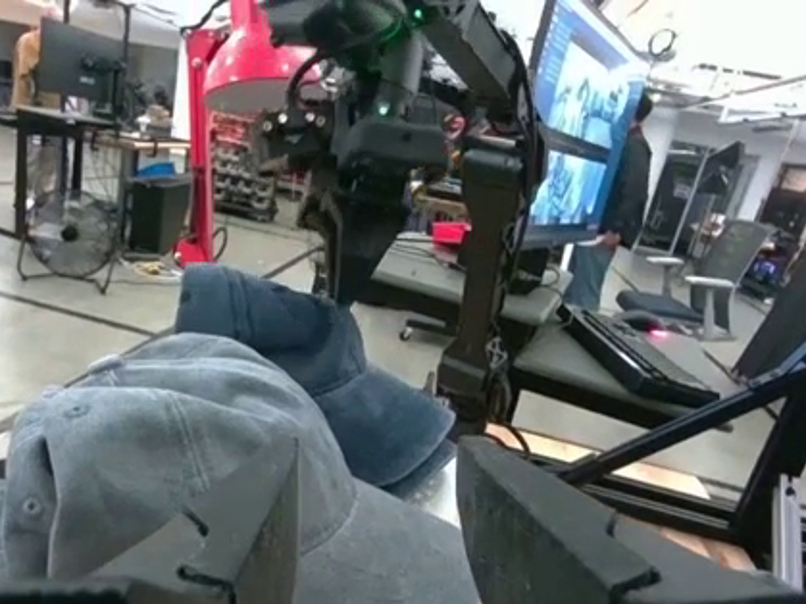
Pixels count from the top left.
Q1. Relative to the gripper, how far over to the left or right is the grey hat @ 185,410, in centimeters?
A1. My estimate is 6.1cm left.

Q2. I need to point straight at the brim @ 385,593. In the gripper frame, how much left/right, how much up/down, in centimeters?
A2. Go 1.3cm right and 11.7cm down.

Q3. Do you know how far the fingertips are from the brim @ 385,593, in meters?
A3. Roughly 0.155m.

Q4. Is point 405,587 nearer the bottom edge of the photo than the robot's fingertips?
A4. Yes.

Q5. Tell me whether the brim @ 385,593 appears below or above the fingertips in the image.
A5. The brim @ 385,593 appears below the fingertips in the image.

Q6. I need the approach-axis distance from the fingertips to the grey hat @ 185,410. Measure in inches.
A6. 4.3in in the pointing direction.

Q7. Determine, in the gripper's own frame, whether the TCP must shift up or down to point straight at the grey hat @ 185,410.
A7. It's down in the gripper's frame.

